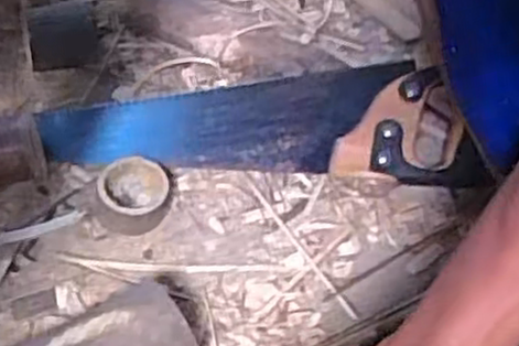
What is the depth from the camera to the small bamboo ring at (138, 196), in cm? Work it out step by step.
Edges: (91, 195), (174, 195)
True span parallel to the image plane ≈ 7.3 cm
Span in the image = 174 - 91 = 83 px
Focal length ≈ 800 px
Distance = focal length · true span / span in the image = 800 · 7.3 / 83 = 70.4 cm
